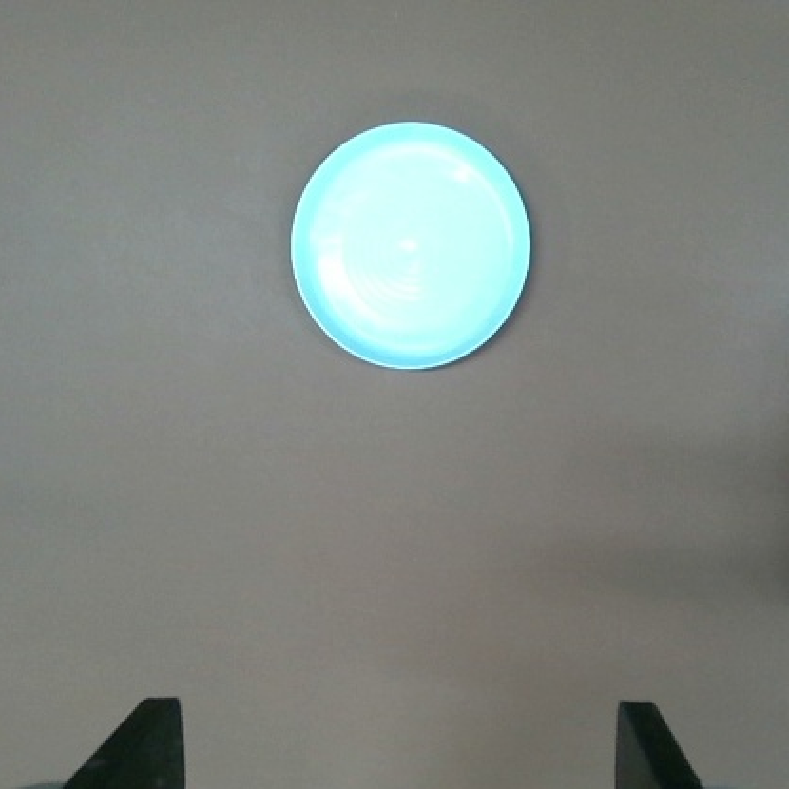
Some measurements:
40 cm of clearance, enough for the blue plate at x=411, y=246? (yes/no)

Yes

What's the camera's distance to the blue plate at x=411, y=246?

Its depth is about 577 mm.

